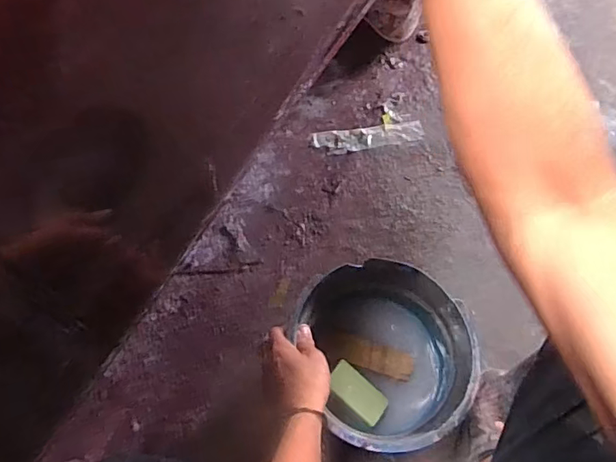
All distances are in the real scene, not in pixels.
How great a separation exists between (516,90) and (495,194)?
0.202 ft

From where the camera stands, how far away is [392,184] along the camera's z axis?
1.066 metres

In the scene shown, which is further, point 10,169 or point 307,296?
point 307,296

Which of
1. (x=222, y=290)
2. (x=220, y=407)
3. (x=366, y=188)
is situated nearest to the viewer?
(x=220, y=407)

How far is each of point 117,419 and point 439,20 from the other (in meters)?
0.818

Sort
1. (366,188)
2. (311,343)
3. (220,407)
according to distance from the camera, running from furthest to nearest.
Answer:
(366,188)
(220,407)
(311,343)

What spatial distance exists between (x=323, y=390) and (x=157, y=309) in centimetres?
44.4

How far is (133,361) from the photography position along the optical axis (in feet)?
2.971

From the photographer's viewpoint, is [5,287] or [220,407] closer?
[5,287]

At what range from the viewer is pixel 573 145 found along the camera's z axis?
0.924 ft

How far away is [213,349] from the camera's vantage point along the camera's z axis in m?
0.919

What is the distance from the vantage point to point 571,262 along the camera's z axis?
0.272 m

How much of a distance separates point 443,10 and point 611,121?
1.027 m

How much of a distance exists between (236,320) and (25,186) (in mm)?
538

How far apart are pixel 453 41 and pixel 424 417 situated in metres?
0.584

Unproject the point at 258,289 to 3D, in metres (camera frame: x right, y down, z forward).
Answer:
(-0.094, 0.112, 0.966)

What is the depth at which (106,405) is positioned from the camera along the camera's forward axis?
2.841ft

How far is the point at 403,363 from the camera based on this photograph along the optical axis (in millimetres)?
790

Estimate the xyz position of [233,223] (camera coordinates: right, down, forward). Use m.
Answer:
(-0.151, -0.016, 1.023)

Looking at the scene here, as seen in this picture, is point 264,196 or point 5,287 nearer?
point 5,287

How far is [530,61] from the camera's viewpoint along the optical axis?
278 mm

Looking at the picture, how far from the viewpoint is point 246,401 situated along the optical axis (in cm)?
87.4

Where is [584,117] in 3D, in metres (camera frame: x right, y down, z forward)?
(0.155, -0.064, 0.282)
